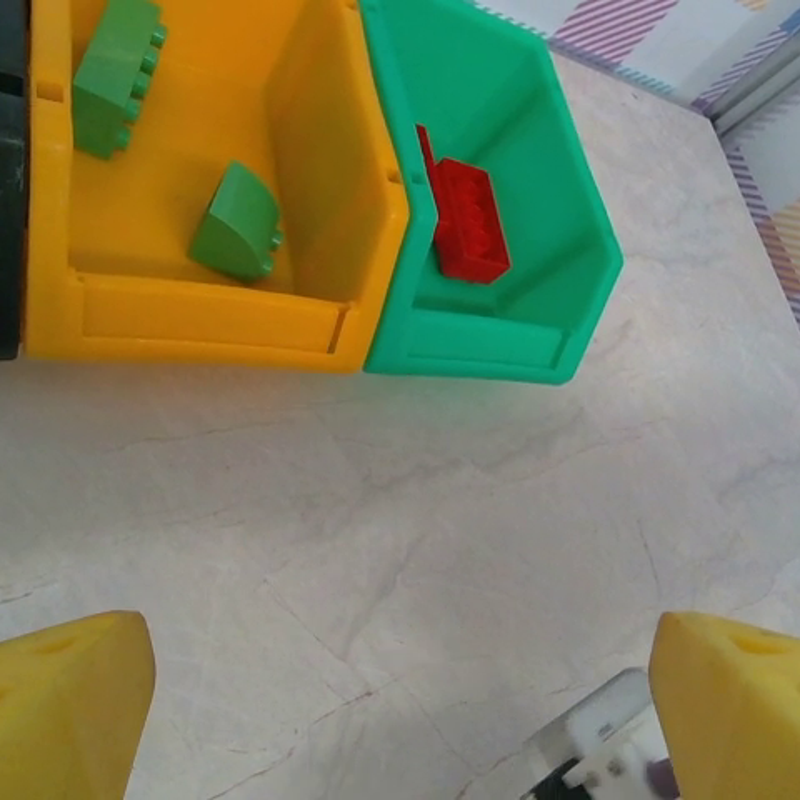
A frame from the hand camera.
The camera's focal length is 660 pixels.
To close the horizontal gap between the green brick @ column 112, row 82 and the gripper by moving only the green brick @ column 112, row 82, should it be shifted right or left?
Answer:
right
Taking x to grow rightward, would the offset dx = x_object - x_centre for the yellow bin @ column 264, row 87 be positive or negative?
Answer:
negative
